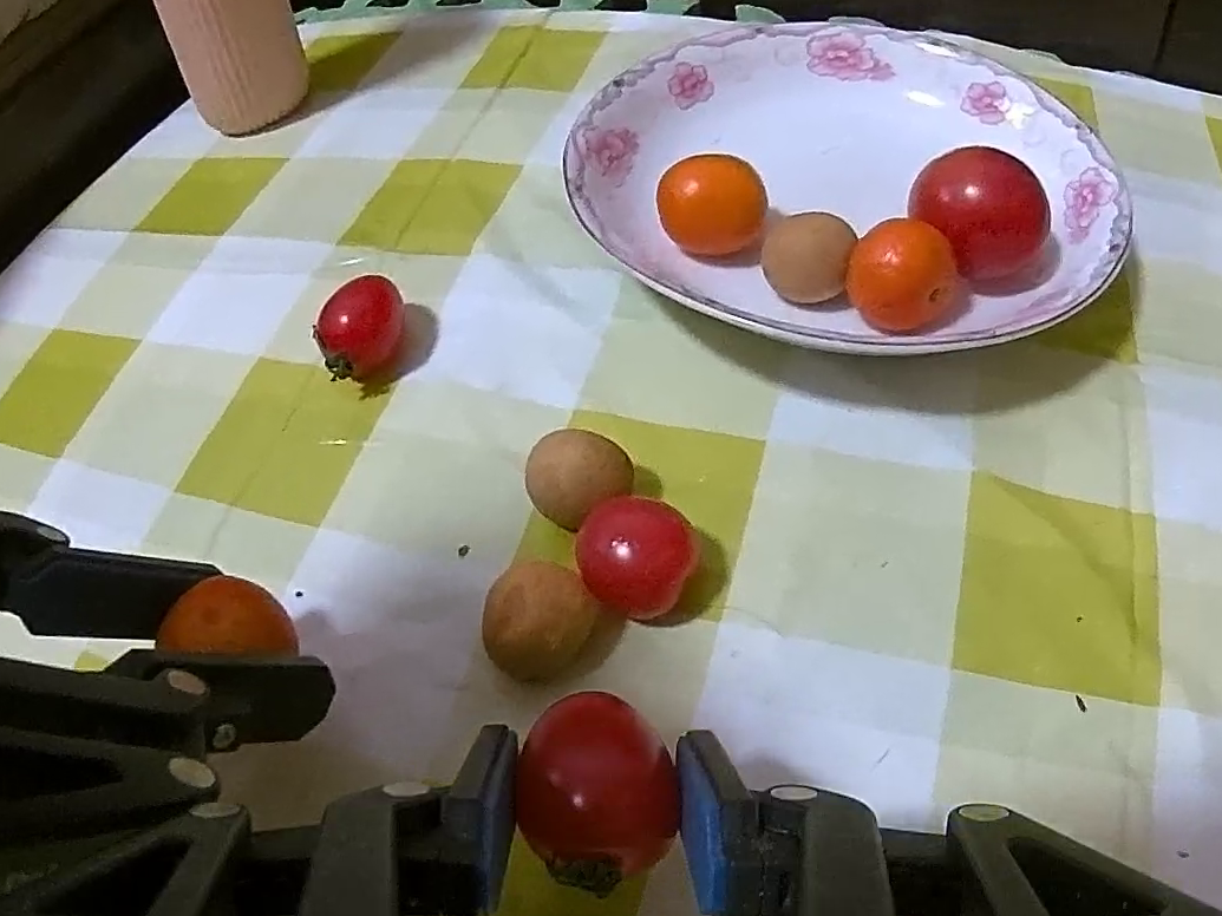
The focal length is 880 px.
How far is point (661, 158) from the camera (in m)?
0.290
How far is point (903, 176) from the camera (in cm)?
28.1
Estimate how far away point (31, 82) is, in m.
0.336
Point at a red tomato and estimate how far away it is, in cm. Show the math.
Pixel: (598, 784)
Opposite edges: (539, 717), (651, 867)
Apparent span = √((651 - 539)² + (867 - 717)²) = 187 px
True span ≈ 3.0 cm
Distance = focal length × true span / apparent span = 880 × 3.0 / 187 = 14.1 cm
